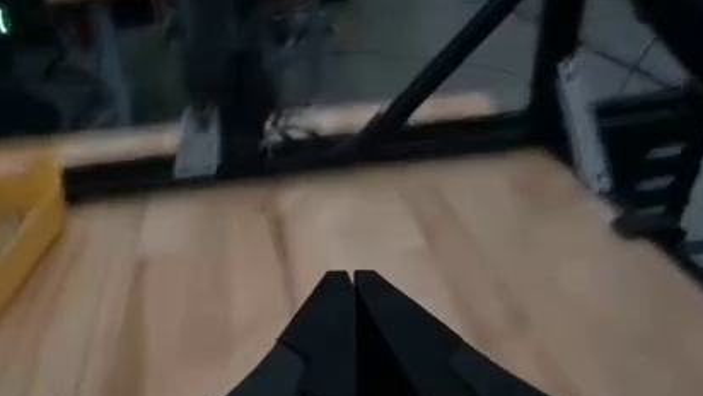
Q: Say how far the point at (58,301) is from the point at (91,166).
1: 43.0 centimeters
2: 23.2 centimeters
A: 2
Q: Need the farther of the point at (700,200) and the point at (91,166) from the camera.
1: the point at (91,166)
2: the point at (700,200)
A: 2
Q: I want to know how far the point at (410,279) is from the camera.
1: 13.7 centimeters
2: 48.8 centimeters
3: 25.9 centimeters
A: 2
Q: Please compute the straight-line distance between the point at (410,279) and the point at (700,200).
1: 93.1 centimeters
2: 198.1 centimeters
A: 2
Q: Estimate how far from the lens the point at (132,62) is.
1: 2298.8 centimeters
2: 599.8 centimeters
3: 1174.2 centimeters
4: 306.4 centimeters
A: 4
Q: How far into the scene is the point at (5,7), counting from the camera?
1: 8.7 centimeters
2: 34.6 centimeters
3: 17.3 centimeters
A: 2
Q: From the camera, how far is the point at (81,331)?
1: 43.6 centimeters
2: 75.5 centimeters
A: 1
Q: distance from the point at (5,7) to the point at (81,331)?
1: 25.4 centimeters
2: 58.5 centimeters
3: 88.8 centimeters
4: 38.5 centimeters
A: 1
